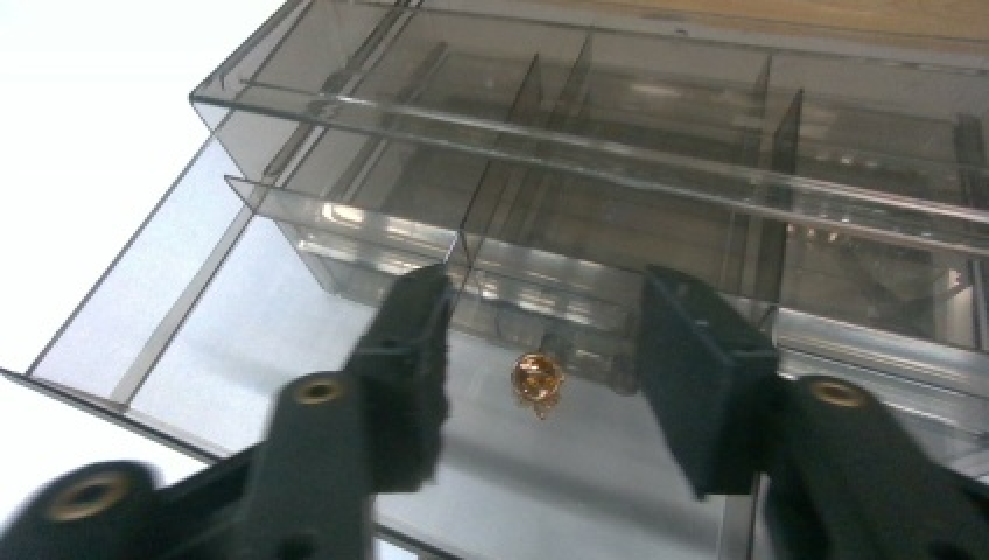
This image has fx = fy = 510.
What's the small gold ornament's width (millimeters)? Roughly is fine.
13 mm
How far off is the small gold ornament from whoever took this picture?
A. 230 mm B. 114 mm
B. 114 mm
